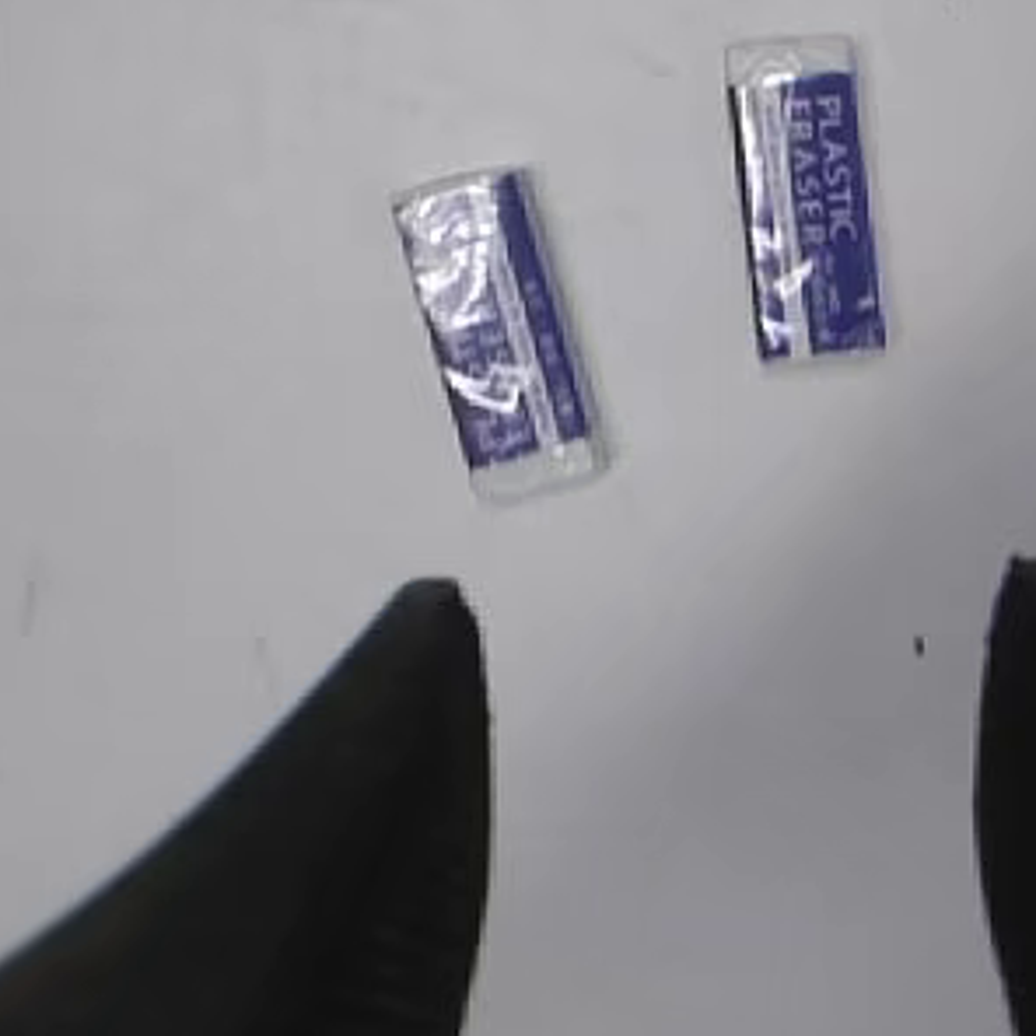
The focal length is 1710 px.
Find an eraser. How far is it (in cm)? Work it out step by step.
Position in the image: (509, 358)
Edges: (455, 176), (544, 489)
Apparent size = √((544 − 455)² + (489 − 176)²) = 325 px
Physical size ≈ 5.0 cm
Distance = focal length × physical size / apparent size = 1710 × 5.0 / 325 = 26.3 cm
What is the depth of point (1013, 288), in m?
0.27
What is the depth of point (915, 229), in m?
0.27
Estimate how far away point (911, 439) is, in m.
0.27
